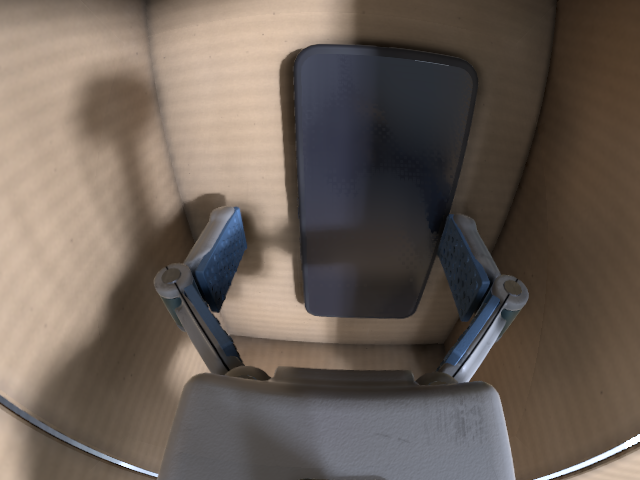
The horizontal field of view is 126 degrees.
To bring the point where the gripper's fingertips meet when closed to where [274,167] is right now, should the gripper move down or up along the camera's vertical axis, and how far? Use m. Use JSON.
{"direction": "up", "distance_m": 0.031}

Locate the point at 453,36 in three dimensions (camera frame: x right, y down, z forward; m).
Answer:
(0.056, -0.086, 0.092)

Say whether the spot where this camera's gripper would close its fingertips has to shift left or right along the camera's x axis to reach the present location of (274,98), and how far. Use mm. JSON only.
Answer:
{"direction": "left", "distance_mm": 31}

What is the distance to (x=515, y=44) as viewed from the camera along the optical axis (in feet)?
0.29

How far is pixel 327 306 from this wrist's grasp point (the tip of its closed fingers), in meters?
0.07

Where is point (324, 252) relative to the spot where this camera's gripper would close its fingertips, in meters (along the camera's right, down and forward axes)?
(-0.009, 0.012, 0.019)

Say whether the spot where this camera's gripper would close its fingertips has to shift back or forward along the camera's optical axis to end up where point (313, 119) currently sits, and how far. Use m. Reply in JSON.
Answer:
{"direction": "back", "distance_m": 0.025}

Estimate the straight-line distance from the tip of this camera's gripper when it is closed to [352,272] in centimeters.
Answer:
3.7

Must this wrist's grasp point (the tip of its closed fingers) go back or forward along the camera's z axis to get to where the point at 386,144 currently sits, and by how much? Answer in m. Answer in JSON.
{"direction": "back", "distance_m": 0.021}

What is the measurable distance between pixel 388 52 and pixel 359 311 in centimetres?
15.1

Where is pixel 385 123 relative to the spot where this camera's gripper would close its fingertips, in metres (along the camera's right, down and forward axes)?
(0.015, -0.042, -0.026)

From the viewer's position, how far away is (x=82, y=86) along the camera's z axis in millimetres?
67

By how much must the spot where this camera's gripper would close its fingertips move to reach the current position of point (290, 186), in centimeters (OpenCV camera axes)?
(-2.6, -2.2, 0.9)

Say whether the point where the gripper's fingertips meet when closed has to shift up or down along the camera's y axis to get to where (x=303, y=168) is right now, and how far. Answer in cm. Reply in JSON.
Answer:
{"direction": "up", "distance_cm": 2.7}

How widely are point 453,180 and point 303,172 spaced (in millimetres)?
69

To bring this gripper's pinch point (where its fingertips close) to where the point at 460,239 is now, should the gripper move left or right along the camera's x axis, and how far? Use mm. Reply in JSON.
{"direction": "right", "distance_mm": 48}

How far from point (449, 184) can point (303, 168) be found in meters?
0.07

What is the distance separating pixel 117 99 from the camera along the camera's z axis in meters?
0.09

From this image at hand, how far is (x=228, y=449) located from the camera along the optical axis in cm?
4.1

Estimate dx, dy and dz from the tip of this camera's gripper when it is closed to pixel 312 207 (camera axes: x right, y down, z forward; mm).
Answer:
(-15, -10, 2)
